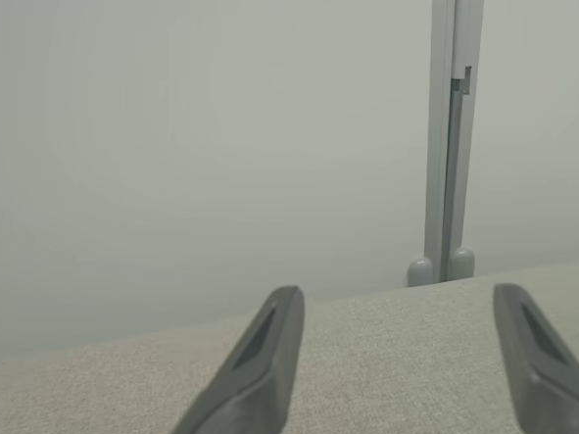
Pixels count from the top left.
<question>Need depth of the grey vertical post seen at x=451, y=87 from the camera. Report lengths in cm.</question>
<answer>about 61.9 cm</answer>
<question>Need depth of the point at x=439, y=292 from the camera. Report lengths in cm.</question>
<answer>about 36.0 cm</answer>
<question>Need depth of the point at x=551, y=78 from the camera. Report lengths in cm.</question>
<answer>about 61.9 cm</answer>
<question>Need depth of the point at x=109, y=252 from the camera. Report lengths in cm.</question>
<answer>about 62.9 cm</answer>
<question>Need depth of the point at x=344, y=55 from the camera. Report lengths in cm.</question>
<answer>about 58.2 cm</answer>
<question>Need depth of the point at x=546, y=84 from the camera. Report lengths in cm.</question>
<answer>about 62.1 cm</answer>
